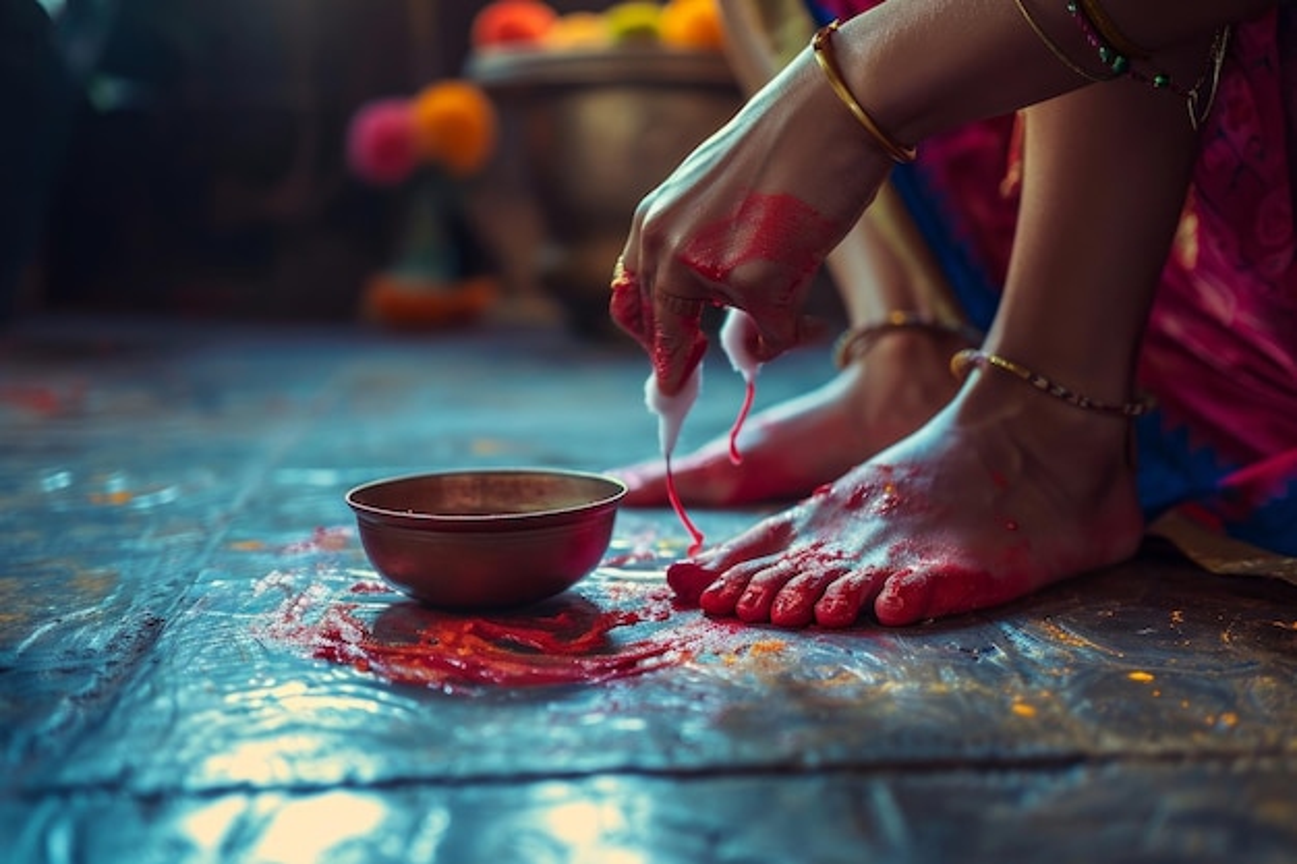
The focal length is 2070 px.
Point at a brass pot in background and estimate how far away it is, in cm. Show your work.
Pixel: (595, 152)
Opposite edges: (535, 280), (643, 46)
Size in pixels = sqrt((643 - 535)^2 + (280 - 46)^2) = 258 px
Physical size: about 25.9 cm
Distance from the camera = focal length * physical size / size in pixels = 2070 * 25.9 / 258 = 207.8 cm
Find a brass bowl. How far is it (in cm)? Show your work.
Pixel: (485, 533)
Opposite edges: (361, 539), (612, 527)
Size in pixels = sqrt((612 - 361)^2 + (539 - 527)^2) = 251 px
Physical size: about 10.2 cm
Distance from the camera = focal length * physical size / size in pixels = 2070 * 10.2 / 251 = 84.1 cm
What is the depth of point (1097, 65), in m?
0.81
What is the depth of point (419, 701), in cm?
75.6
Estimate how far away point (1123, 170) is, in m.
0.90
